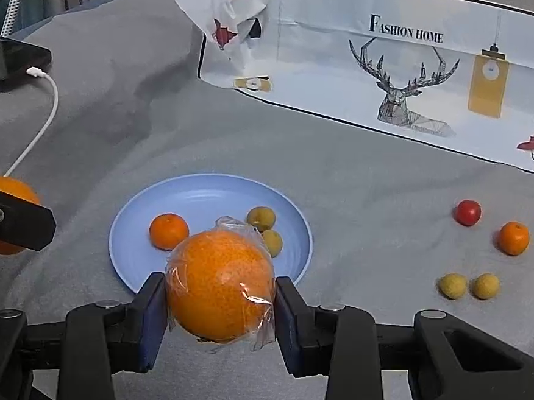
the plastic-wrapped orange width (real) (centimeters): 3.0
